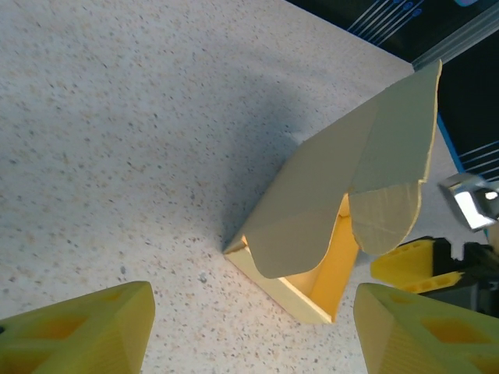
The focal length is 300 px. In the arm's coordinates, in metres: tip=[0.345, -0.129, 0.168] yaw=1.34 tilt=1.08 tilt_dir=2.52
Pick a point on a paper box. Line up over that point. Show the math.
Paper box: at (345, 194)
Spot straight below the gripper: (124, 322)
Gap right in the image ~ 0.074 m
Gap up in the image ~ 0.063 m
Image right, in the arm's axes = (cos(yaw), sin(yaw)) = (cos(1.34), sin(1.34)) = (0.229, 0.973)
Image up, in the arm's axes = (-sin(yaw), cos(yaw)) = (-0.973, 0.229)
Move = gap right * image right + gap up * image up = 0.074 * (0.229, 0.973) + 0.063 * (-0.973, 0.229) = (-0.044, 0.086) m
Goal = tip + move = (0.345, -0.129) + (-0.044, 0.086) = (0.301, -0.043) m
Length of the move = sqrt((-0.044)**2 + 0.086**2) = 0.097 m
Lined up before the move (within 0.02 m)? 0.097 >= 0.02, so no
